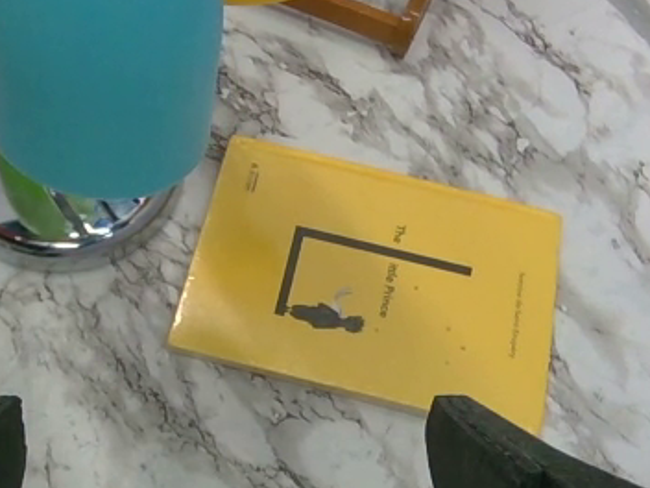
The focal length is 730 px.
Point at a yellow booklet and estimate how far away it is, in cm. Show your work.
Location: (349, 278)
Endpoints: (200, 241), (550, 326)
Size in pixels = sqrt((550 - 200)^2 + (326 - 241)^2) = 360 px
Real size ≈ 21.3 cm
Distance = focal length * real size / size in pixels = 730 * 21.3 / 360 = 43.2 cm
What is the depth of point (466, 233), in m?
0.45
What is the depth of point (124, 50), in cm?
20.8
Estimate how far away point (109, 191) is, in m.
0.25
